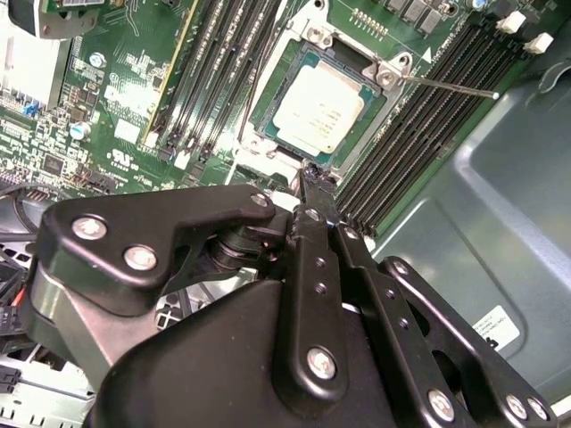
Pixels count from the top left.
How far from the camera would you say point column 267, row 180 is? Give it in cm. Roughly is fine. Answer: 23 centimetres, roughly.
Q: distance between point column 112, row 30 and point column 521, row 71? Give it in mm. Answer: I get 226 millimetres.
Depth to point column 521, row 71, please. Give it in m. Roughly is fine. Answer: Roughly 0.20 metres from the viewpoint.
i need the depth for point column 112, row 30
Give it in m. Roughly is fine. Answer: Roughly 0.19 metres from the viewpoint.
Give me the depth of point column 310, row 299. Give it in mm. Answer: About 78 millimetres from the camera.
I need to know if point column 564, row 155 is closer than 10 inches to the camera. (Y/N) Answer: Y
